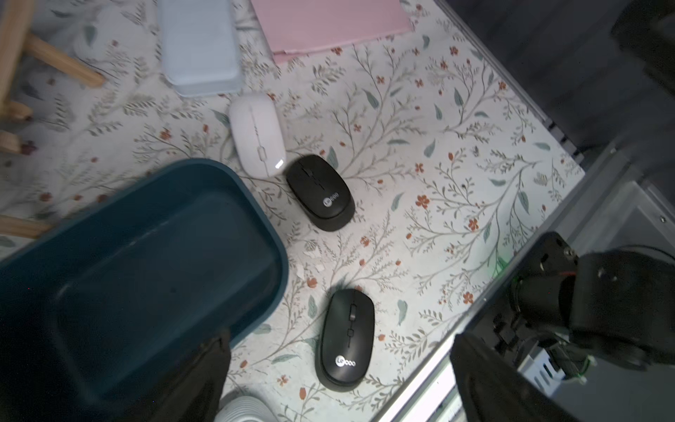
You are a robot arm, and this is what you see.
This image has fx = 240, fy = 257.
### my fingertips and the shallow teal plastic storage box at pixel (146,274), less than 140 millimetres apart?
no

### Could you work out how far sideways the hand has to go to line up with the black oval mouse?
right 11 millimetres

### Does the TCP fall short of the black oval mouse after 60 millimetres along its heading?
yes

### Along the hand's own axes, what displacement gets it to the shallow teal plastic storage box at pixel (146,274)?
left 206 millimetres, then down 84 millimetres, then forward 137 millimetres

